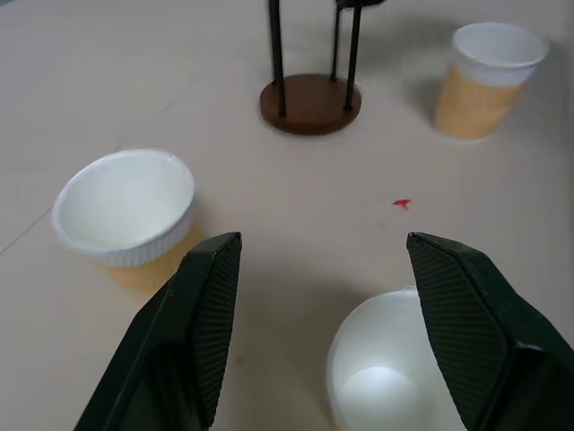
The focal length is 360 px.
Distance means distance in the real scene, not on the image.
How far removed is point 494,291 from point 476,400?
0.071 ft

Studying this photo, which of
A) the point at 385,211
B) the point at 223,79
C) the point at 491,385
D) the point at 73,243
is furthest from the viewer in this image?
the point at 223,79

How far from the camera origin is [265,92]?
0.384 meters

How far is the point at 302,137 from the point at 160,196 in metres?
0.166

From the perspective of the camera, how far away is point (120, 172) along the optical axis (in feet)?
0.718

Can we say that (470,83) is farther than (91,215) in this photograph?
Yes

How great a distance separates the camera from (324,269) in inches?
10.07

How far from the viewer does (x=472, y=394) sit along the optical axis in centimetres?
6.9

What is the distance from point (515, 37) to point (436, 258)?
0.314 meters

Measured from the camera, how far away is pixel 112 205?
219 mm

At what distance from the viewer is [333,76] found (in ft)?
1.288

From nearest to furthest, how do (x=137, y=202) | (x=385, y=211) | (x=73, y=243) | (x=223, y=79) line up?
(x=73, y=243)
(x=137, y=202)
(x=385, y=211)
(x=223, y=79)

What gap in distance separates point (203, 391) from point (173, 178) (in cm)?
17.0

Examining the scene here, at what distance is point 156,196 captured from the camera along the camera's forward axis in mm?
227

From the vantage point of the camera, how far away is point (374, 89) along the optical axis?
38.6 centimetres

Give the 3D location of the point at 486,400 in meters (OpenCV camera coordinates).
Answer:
(0.037, 0.034, 0.065)

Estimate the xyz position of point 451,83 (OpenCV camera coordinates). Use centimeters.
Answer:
(14.6, -11.8, 31.1)

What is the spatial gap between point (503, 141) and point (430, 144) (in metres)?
0.070

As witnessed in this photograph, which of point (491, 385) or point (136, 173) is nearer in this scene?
point (491, 385)

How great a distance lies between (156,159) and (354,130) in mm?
202

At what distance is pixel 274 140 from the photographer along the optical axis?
0.345 metres

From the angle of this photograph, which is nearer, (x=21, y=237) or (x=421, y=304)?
(x=421, y=304)

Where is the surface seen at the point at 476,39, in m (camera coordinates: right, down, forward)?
(0.166, -0.156, 0.306)
